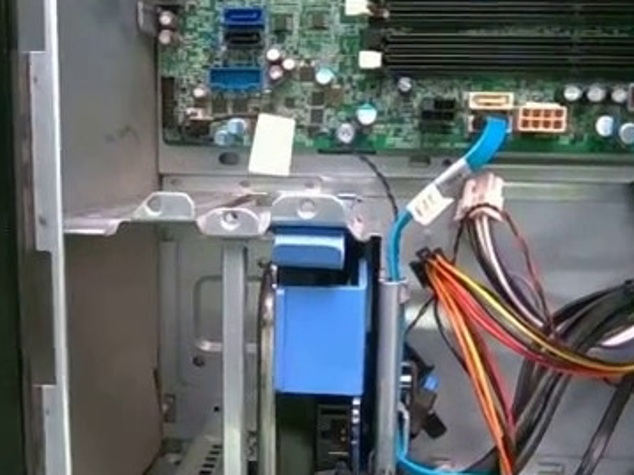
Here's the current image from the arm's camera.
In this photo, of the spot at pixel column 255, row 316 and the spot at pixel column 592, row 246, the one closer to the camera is the spot at pixel column 255, row 316.
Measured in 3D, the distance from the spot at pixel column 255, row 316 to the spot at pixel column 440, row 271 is 11.0 cm.
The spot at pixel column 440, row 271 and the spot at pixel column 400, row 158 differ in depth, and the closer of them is the spot at pixel column 440, row 271.
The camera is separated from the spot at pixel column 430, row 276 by 27.2 cm.
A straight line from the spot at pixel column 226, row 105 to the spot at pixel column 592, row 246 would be 17.2 cm long.
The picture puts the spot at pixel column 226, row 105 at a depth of 30.1 cm.
